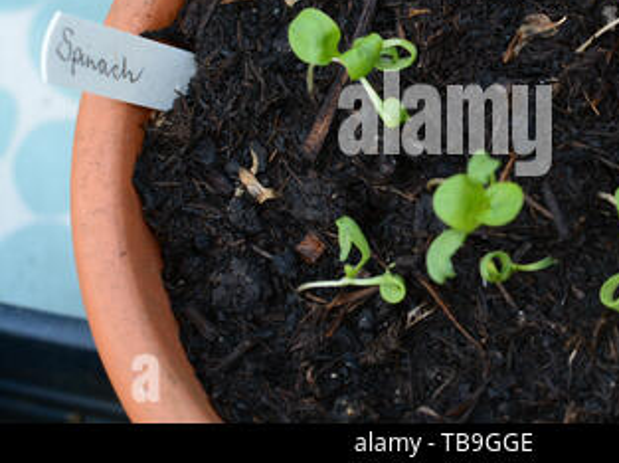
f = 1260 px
(1) Estimate depth: the plant label seen at (113,64).
Solution: 30.5 cm
(2) How far away from the viewer does the spot at pixel (434,163) sit?
Solution: 31.0 cm
(3) What depth would a depth sensor at the camera report for the spot at pixel (424,123)?
Solution: 31.1 cm
(4) dist the plant label seen at (113,64) to the spot at pixel (582,121)?
Solution: 11.5 cm
(5) camera to the spot at pixel (562,157) distance pls
Solution: 30.5 cm
(6) Give me the range from the camera to the spot at pixel (582,121).
Solution: 31.1 cm
(7) In the actual world, the spot at pixel (424,123) is how far from the spot at pixel (562,157)?
Solution: 3.5 cm
